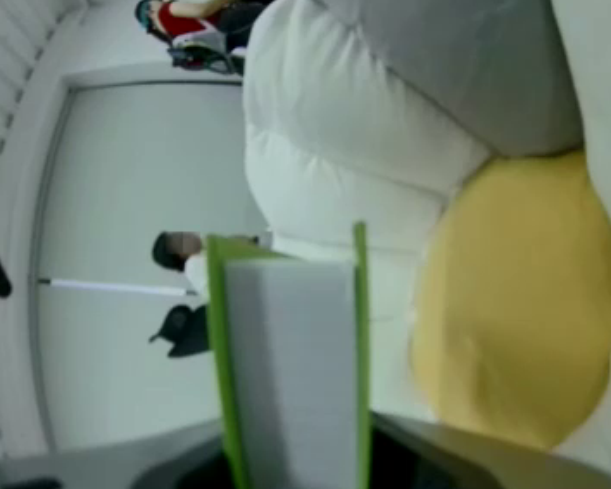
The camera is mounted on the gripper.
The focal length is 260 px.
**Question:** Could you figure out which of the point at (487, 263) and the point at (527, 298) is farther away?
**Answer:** the point at (487, 263)

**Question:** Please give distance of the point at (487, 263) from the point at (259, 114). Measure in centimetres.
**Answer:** 37.1 centimeters

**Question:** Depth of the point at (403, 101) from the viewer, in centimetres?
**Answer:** 25.8 centimeters

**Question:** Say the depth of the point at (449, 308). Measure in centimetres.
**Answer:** 31.7 centimeters

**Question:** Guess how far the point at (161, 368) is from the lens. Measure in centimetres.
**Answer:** 149.0 centimeters

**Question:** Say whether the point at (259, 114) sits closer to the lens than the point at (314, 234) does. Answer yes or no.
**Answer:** yes

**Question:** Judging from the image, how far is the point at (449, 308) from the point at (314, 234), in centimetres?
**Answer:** 25.4 centimeters

